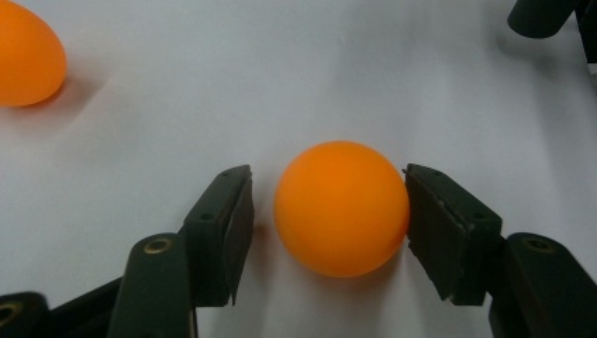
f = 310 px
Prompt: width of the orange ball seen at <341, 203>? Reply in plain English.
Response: I'd put it at 3.6 centimetres.

